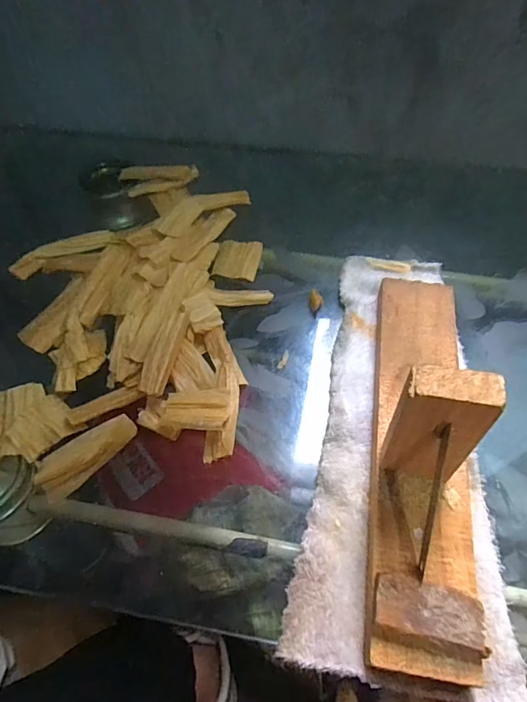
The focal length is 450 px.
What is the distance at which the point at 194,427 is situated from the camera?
321mm

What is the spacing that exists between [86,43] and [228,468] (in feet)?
1.715

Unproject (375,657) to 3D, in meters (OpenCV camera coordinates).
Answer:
(0.059, 0.162, 0.238)

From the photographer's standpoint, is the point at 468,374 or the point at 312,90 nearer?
the point at 468,374

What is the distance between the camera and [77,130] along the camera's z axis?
57.8cm

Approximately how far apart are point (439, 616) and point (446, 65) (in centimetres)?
48.5

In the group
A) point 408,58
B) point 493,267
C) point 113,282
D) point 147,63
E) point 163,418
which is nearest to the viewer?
point 163,418

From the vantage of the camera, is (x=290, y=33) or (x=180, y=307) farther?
(x=290, y=33)

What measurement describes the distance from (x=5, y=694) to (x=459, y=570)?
1.044 ft

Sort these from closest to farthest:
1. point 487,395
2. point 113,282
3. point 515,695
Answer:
point 487,395 < point 515,695 < point 113,282

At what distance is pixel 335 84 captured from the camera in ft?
1.558

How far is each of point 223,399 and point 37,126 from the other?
1.593 feet

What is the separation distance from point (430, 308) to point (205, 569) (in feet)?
1.200

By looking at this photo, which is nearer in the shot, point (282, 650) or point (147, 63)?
point (282, 650)

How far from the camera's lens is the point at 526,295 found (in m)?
0.403

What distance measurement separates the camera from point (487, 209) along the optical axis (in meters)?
0.563

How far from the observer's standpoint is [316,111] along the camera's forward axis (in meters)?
0.501

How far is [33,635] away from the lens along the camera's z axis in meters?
0.485

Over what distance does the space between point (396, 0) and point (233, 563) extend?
1.921 feet

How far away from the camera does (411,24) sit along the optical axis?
428 millimetres

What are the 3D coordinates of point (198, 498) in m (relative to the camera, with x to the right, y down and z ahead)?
(-0.083, 0.187, 0.572)

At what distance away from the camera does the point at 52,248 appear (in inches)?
17.28

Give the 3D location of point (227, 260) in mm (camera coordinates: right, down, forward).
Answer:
(-35, -87, 433)
